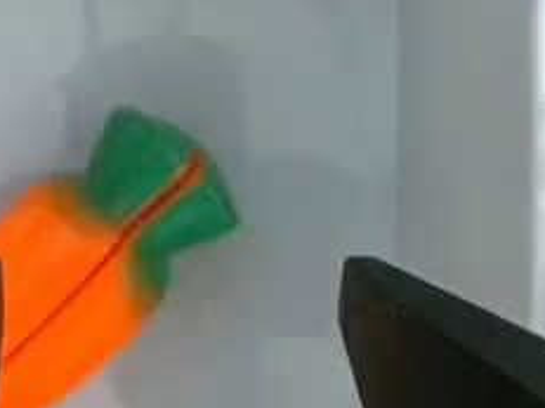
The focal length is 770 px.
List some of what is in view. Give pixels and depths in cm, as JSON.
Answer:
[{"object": "carrot", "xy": [102, 274], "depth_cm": 14.1}]

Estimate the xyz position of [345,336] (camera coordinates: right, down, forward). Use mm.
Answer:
(9, 18, 111)

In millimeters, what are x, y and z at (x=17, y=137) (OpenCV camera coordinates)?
(-58, -15, 168)

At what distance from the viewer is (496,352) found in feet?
0.27

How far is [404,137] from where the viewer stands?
7.12 inches

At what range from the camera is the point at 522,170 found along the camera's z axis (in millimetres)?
150

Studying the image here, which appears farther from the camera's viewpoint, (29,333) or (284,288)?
(284,288)

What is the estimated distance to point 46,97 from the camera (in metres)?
0.17

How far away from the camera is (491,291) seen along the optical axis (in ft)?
0.57

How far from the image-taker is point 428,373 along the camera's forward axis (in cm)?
8.9

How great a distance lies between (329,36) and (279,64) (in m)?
0.01

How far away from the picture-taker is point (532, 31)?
137mm

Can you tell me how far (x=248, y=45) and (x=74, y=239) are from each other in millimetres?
63

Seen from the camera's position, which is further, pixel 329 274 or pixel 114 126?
pixel 329 274

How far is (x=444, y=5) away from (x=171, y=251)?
7.6 centimetres

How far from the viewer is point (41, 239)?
139 mm

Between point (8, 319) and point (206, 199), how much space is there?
45 mm
